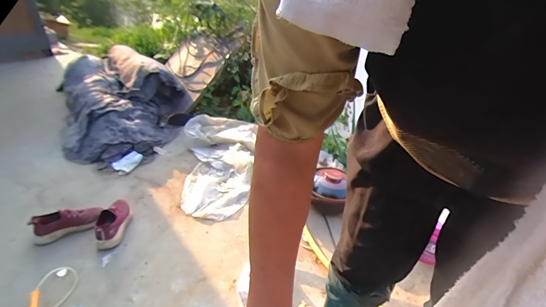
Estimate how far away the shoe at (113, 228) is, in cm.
124.6
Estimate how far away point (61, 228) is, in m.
1.190
